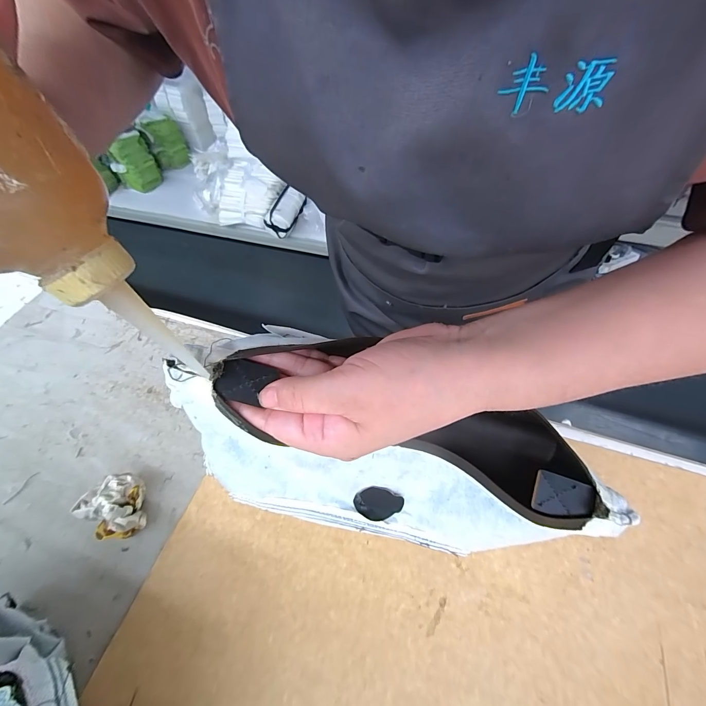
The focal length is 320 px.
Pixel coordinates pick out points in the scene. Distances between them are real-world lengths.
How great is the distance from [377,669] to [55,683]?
213 millimetres

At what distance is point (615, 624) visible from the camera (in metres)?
0.270

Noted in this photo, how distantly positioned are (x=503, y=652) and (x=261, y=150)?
429 millimetres

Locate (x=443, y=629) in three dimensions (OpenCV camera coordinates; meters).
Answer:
(0.076, 0.232, 0.270)

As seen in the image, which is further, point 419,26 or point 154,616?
point 154,616

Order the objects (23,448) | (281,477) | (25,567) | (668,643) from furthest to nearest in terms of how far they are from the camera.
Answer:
(23,448) > (25,567) > (668,643) > (281,477)

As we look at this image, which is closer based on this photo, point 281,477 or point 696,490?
point 281,477

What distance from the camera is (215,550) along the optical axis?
12.07 inches

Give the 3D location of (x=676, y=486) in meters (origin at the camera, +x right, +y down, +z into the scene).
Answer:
(0.322, 0.133, 0.321)

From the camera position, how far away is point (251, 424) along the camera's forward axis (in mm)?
183

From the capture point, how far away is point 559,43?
116 millimetres

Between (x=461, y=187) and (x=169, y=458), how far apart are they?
0.378 meters

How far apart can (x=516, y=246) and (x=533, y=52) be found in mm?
97

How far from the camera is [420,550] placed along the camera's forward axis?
0.991 feet

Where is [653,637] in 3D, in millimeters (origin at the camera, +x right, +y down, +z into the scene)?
(246, 233, 264)

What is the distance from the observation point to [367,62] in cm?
15.3

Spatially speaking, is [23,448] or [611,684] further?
[23,448]

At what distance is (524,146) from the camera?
0.143 meters

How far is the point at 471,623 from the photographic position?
27.2 cm

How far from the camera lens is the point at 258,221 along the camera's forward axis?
4.717 ft

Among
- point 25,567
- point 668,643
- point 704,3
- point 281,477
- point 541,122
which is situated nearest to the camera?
point 704,3

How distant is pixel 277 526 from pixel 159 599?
112mm

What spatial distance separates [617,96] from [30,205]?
0.679 ft
